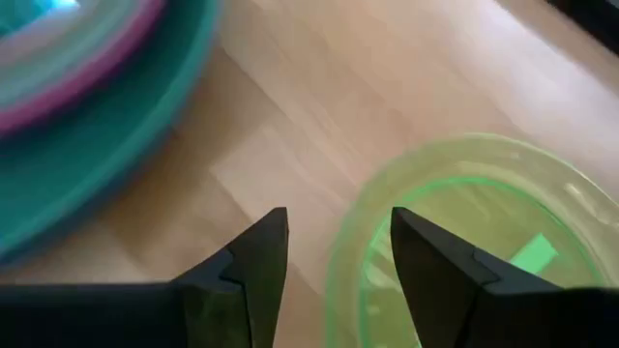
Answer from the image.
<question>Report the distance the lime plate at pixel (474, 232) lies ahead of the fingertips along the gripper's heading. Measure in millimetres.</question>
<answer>32 millimetres</answer>
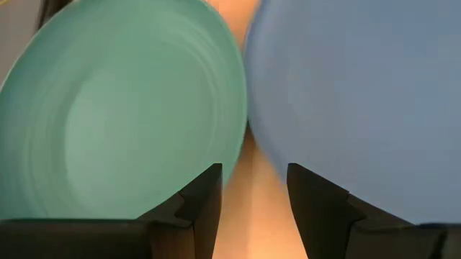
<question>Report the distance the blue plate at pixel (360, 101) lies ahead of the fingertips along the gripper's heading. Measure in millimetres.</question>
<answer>73 millimetres</answer>
